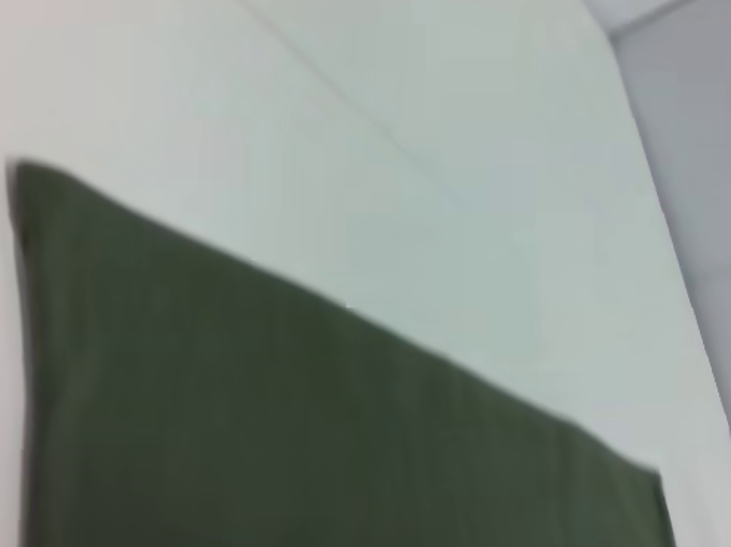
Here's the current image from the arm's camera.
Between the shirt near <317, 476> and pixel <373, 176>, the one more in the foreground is the shirt near <317, 476>.
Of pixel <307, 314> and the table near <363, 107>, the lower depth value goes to pixel <307, 314>.
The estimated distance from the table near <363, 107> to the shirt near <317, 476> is 231 millimetres.
